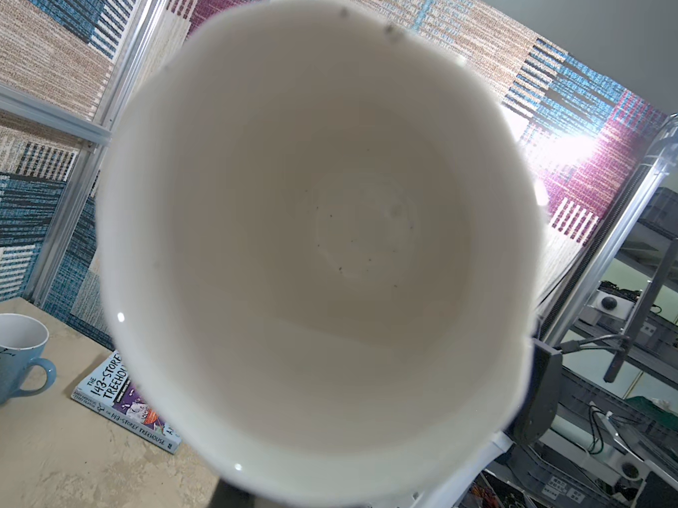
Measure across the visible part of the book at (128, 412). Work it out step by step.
True size ≈ 17.8 cm
Edge pixels: (92, 372), (161, 448)
Size in the image = √((161 - 92)² + (448 - 372)²) = 103 px
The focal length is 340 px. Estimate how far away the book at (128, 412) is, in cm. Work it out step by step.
Distance from the camera = focal length × true size / size in the image = 340 × 17.8 / 103 = 58.8 cm
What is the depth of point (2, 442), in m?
0.446
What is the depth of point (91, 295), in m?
0.782
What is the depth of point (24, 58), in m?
0.525
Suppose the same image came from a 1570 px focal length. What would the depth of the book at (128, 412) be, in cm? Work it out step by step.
Distance from the camera = focal length × true size / size in the image = 1570 × 17.8 / 103 = 271.3 cm
